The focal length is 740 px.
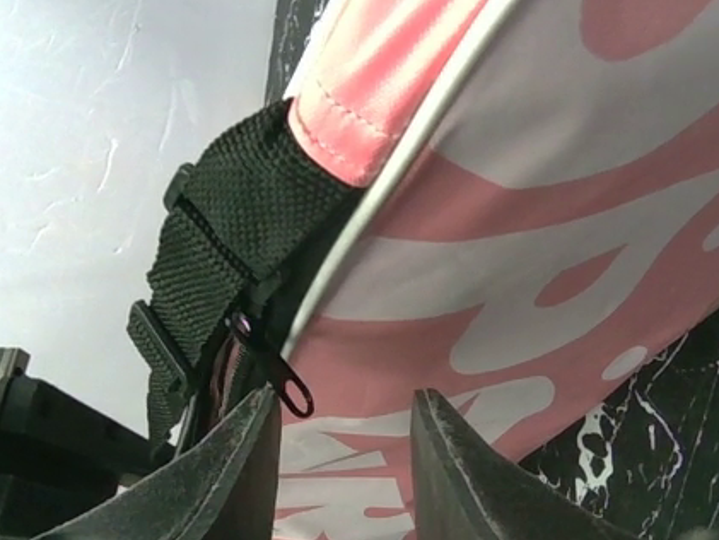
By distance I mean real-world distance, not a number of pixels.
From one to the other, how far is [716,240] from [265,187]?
0.15 m

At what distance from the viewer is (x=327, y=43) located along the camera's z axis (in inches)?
3.94

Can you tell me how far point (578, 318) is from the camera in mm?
206

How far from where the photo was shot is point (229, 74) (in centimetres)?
83.6

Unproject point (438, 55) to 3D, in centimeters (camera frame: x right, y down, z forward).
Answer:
(1.0, -2.8, 9.8)

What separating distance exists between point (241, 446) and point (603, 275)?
4.57 inches

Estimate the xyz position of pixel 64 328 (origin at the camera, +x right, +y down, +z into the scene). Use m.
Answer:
(-0.333, 0.067, 0.826)

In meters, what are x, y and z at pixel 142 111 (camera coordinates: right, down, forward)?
(-0.235, -0.170, 0.806)

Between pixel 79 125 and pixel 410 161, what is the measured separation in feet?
2.46

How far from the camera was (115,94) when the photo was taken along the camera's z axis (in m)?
0.79

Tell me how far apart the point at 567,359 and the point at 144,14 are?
68.9cm

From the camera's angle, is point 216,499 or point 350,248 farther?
point 350,248

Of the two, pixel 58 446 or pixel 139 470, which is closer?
pixel 58 446

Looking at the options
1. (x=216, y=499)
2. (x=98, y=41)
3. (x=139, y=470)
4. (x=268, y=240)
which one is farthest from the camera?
(x=98, y=41)

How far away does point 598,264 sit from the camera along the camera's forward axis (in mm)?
179

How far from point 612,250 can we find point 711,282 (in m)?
0.09

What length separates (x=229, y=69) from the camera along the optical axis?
83.5 centimetres

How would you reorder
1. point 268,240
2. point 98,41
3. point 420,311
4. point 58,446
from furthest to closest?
point 98,41 > point 58,446 > point 420,311 > point 268,240

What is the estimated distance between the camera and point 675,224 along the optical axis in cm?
18.0

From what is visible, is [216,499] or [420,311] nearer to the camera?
[216,499]

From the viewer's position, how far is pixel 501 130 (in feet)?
0.36

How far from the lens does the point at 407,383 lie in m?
0.19

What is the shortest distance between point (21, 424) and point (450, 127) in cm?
23.2
